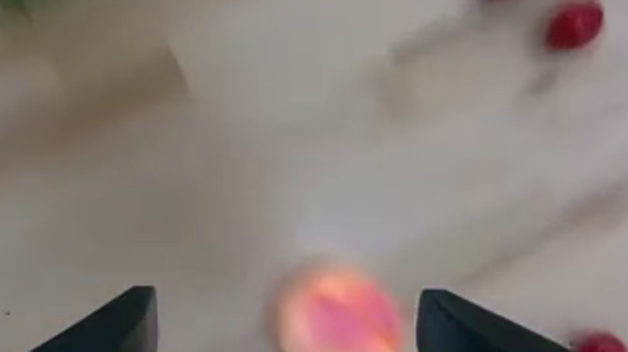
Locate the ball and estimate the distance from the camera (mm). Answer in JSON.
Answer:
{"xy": [339, 327], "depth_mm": 307}

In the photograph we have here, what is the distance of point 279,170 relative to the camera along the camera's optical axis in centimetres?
31.7

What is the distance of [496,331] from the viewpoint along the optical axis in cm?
9.0

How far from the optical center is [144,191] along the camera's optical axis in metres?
0.300

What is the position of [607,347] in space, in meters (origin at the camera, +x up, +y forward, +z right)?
(-0.088, 0.339, 0.149)

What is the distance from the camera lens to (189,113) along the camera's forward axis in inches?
12.12

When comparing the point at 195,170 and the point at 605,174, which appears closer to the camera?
the point at 195,170

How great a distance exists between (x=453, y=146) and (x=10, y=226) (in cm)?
22.3

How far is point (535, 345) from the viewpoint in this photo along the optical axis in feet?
0.280

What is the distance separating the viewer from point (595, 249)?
0.345 m

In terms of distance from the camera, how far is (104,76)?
0.297 metres

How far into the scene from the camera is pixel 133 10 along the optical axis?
302mm

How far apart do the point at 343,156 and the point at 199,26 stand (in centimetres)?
9.7

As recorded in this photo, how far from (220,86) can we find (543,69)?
0.552 feet

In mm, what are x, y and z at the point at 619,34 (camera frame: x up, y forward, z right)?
(74, 358, 159)

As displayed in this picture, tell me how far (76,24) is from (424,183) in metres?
0.190

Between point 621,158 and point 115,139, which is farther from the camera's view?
point 621,158
